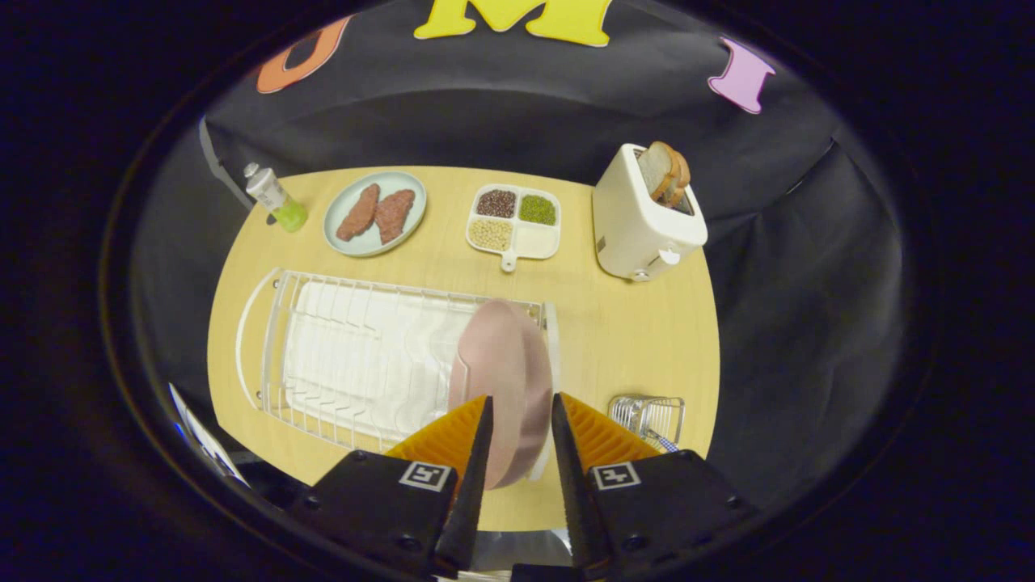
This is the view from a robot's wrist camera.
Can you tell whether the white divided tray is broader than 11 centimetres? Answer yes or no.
Yes

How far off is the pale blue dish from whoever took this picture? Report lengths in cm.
41.4 centimetres

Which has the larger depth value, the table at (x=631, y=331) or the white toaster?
The table

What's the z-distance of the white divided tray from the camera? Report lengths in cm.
45.4 centimetres

